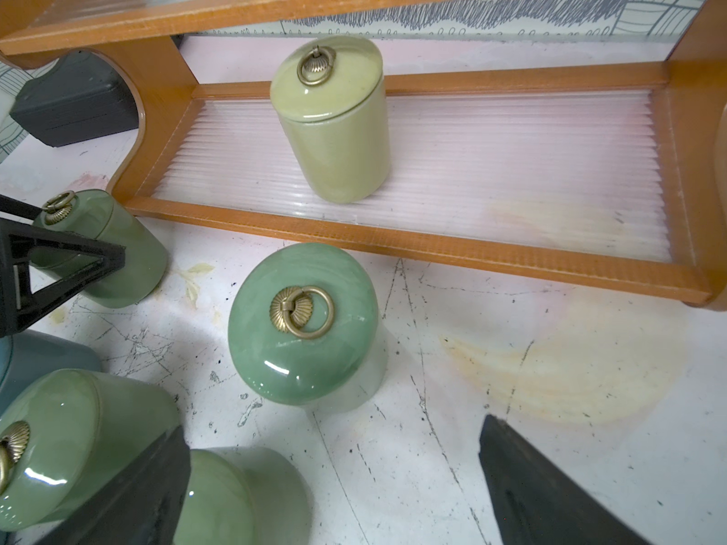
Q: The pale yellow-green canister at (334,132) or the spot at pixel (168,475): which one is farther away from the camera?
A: the pale yellow-green canister at (334,132)
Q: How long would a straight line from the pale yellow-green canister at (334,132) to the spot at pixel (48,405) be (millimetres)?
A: 223 millimetres
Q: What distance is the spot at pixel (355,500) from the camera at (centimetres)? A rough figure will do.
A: 19 centimetres
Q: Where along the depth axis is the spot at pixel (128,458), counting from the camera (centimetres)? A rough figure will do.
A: 17 centimetres
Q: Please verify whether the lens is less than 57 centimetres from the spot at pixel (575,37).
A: yes
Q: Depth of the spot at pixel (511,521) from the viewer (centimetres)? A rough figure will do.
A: 9 centimetres
